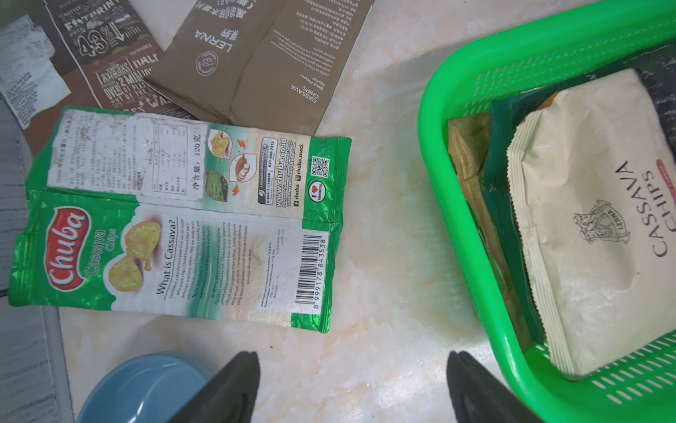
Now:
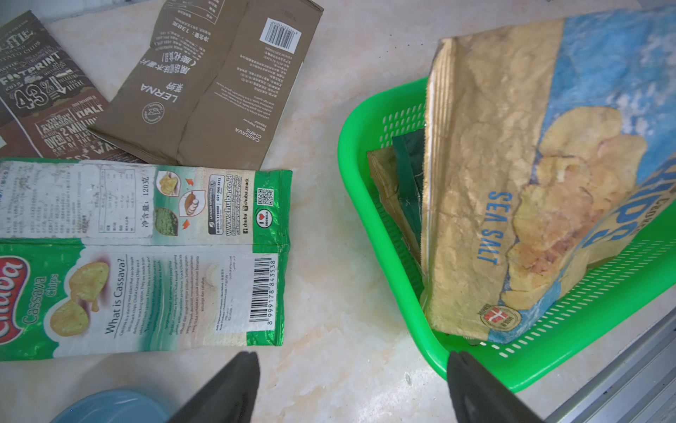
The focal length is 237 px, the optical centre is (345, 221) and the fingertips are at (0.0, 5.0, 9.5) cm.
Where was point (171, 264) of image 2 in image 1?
[219, 231]
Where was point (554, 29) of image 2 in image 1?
out of view
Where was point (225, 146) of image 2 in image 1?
[279, 105]
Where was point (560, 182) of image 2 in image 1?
out of view
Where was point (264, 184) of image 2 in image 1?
[320, 152]
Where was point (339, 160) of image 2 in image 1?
[420, 126]
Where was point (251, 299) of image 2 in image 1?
[298, 278]
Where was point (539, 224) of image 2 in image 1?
out of view
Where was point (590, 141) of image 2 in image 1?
out of view
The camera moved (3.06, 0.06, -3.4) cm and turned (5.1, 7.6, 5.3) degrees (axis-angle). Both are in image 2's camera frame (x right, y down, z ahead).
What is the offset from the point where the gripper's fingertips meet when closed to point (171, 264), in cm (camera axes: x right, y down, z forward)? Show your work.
Same point in image 1: (219, 231)
Lens distortion: small
Corrected for the turn = (219, 231) rotated by (-5.1, -7.6, -5.3) degrees = (176, 268)
Disparity in x = 176 - 171 = 5 px, too small to triangulate
Depth by eye ~ 25.0 cm
Right of the camera ~ -18.5 cm
Down from the camera ~ 4.2 cm
Offset = (right, down, depth) - fingertips = (-18.5, 4.2, 25.0) - (0.0, 5.0, 9.5) = (-18.5, -0.8, 15.5) cm
Between the fingers? no
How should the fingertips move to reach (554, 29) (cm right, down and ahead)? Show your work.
Same point in image 1: out of view, so can't triangulate
Depth by eye ~ 12.9 cm
Right of the camera ~ 11.4 cm
Down from the camera ~ -9.9 cm
Offset = (right, down, depth) - fingertips = (11.4, -9.9, 12.9) - (0.0, 5.0, 9.5) = (11.4, -14.9, 3.4) cm
Between the fingers? no
